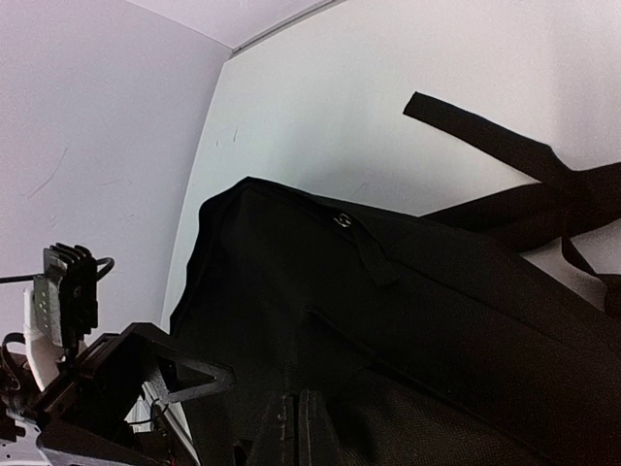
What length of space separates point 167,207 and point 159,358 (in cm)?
47.6

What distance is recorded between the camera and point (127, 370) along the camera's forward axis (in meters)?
0.204

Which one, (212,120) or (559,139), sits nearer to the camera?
(559,139)

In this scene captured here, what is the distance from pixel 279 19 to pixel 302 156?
1.082 ft

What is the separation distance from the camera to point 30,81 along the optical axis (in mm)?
415

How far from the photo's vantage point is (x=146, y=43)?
54.4 cm

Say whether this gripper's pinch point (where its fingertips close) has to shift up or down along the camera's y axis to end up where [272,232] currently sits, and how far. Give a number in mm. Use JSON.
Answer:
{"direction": "up", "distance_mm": 52}

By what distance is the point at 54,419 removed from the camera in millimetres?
131

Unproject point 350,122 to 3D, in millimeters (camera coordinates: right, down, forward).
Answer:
(49, -116, 335)

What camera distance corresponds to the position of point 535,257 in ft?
0.604

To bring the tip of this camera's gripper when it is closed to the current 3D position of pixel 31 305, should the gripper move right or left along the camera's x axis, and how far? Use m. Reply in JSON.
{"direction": "left", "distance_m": 0.151}

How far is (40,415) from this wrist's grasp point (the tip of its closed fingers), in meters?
0.158

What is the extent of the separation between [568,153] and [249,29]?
1.981 feet

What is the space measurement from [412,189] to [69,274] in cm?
25.3

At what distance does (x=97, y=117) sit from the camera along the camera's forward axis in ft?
1.693

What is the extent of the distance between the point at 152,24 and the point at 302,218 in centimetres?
61.8

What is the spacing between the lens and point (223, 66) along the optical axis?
635 mm

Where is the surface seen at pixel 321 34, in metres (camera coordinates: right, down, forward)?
(0.025, -0.271, 0.401)

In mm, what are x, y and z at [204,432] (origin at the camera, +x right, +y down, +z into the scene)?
(-92, 184, 263)

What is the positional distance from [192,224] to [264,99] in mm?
256

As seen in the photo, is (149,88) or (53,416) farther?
(149,88)

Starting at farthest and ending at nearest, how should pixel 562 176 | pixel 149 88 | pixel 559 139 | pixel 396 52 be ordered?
pixel 149 88 > pixel 396 52 > pixel 559 139 > pixel 562 176

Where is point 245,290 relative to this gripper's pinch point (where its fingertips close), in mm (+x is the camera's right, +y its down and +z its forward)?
(-47, -7, 158)

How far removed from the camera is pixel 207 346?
0.919 ft

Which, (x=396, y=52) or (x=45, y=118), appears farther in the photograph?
(x=45, y=118)

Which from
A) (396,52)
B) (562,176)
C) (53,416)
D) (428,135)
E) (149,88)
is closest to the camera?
(53,416)

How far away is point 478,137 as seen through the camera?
0.746ft
